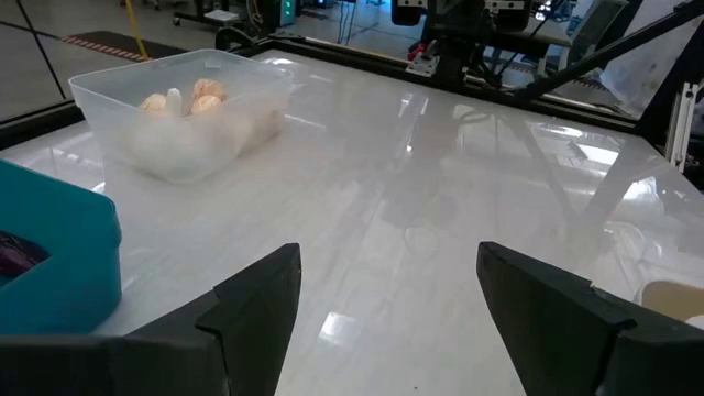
Comparing point 364,127 and point 518,189, the smaller distance from the camera belongs to point 518,189.
The distance from the camera to point 119,195 is 30.0 centimeters.
The range offset of point 274,97 beyond point 90,294 is 21.3 centimeters.
From the camera's viewpoint, the closer of point 392,355 and point 58,275 is point 58,275.
A straight line from point 90,294 to point 58,275 would be 2.8 centimeters long.
